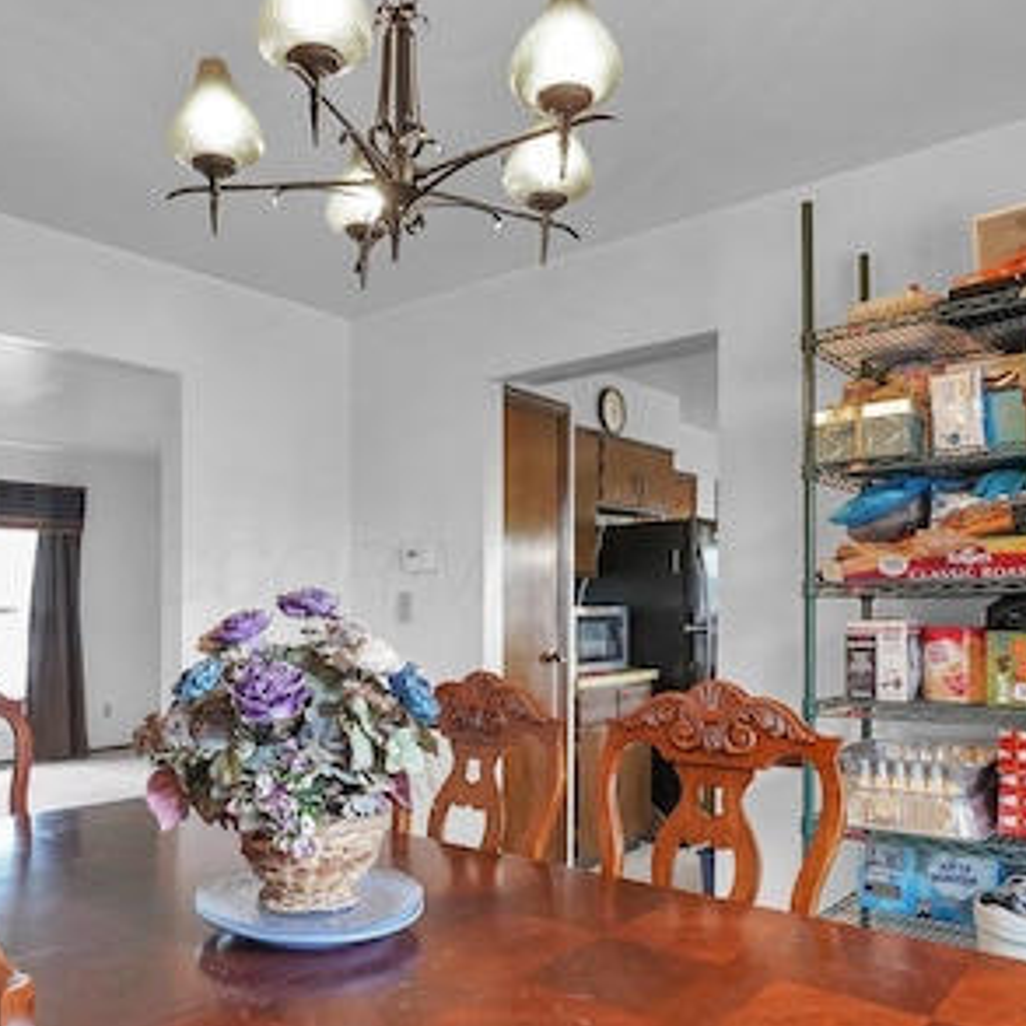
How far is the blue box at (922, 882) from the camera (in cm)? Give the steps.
Endpoints: (859, 867), (1000, 883)
Actual span ≈ 33.3 cm
Span in the image = √((1000 - 859)² + (883 - 867)²) = 142 px
Focal length ≈ 980 px
Depth = focal length · actual span / span in the image = 980 · 33.3 / 142 = 229.8 cm
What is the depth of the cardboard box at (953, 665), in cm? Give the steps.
Endpoints: (953, 626), (953, 704)
Actual span ≈ 18.0 cm
Span in the image = 704 - 626 = 78 px
Depth = focal length · actual span / span in the image = 980 · 18.0 / 78 = 226.2 cm
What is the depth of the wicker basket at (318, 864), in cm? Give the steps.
Endpoints: (241, 855), (390, 832)
Actual span ≈ 20.7 cm
Span in the image = √((390 - 241)² + (855 - 832)²) = 151 px
Depth = focal length · actual span / span in the image = 980 · 20.7 / 151 = 134.3 cm
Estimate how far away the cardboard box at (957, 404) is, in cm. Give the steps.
Endpoints: (954, 365), (959, 453)
Actual span ≈ 20.0 cm
Span in the image = √((959 - 954)² + (453 - 365)²) = 88 px
Depth = focal length · actual span / span in the image = 980 · 20.0 / 88 = 222.7 cm
